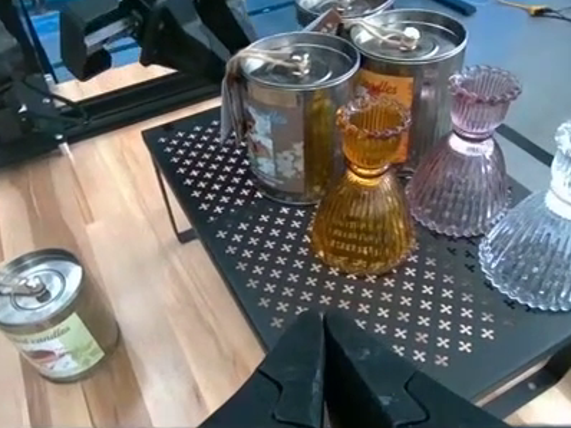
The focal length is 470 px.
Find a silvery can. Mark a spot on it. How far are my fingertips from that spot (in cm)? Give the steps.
Where the fingertips would meet: at (330, 329), depth ≈ 10.9 cm
Silvery can: at (299, 66), depth ≈ 27.6 cm
Forward = object depth - fingertip depth = 27.6 - 10.9 = 16.7 cm
Right of the fingertips ≈ -0.2 cm
Down from the fingertips ≈ -12.8 cm
Total distance = sqrt(forward^2 + right^2 + down^2) = sqrt(16.7^2 + (-0.2)^2 + (-12.8)^2) = 21.0 cm
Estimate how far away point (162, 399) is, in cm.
37.5
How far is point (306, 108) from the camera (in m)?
0.276
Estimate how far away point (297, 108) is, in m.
0.276
